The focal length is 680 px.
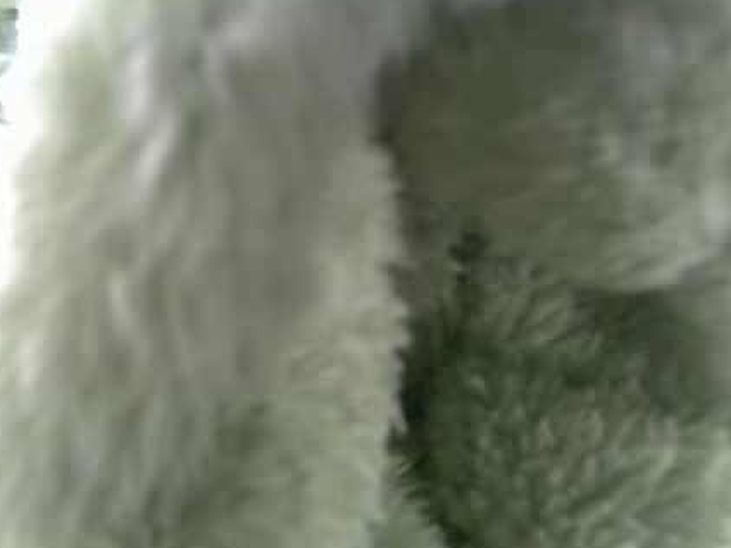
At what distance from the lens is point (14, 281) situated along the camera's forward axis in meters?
0.061

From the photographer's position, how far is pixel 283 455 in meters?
0.068

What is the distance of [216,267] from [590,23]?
47 millimetres

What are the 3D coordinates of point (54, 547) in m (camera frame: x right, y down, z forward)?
(-0.031, 0.027, 0.065)

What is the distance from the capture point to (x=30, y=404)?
6.4cm

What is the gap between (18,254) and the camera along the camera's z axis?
62mm

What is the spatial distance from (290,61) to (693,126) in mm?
43

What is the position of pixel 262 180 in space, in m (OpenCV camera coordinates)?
(-0.010, -0.009, 0.064)

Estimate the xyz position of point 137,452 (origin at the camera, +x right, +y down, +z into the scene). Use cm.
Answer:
(-2.3, 1.8, 6.6)

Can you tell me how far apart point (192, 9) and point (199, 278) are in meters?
0.025

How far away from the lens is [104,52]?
0.060 metres

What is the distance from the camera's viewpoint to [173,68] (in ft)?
0.200

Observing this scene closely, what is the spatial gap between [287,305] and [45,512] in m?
0.032

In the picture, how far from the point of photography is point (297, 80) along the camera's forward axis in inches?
2.54

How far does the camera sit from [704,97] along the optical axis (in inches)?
2.86

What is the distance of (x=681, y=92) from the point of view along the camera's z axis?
0.073 m

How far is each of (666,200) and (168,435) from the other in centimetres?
5.6
